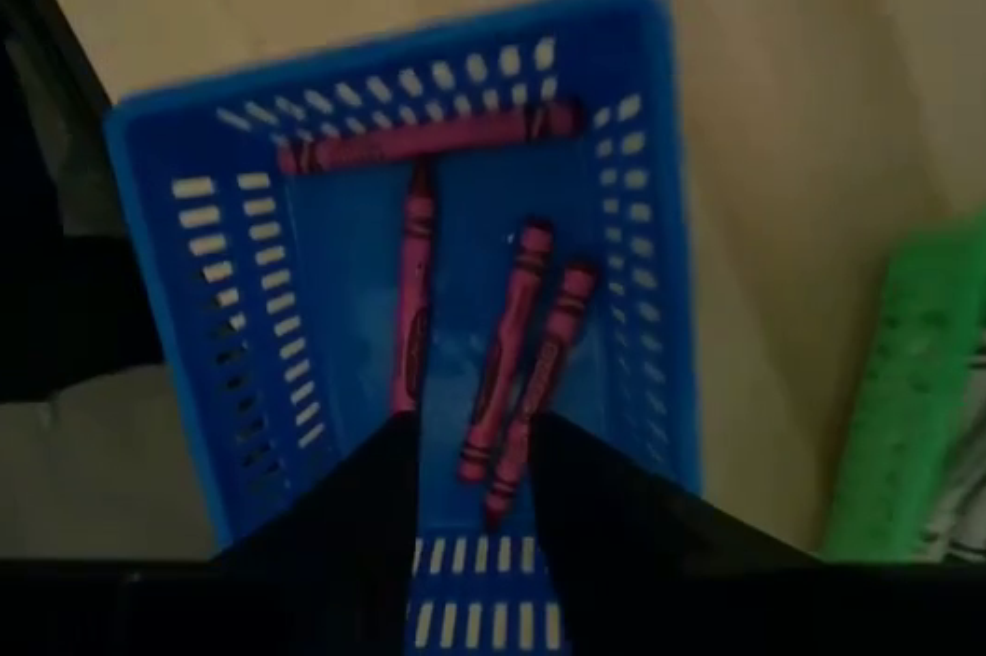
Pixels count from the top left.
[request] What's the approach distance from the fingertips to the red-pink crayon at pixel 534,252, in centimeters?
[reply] 6.5 cm
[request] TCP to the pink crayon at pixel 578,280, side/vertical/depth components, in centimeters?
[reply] right 3.1 cm; up 1.0 cm; forward 6.0 cm
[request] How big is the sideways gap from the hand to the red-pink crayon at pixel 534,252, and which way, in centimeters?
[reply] right 2.0 cm
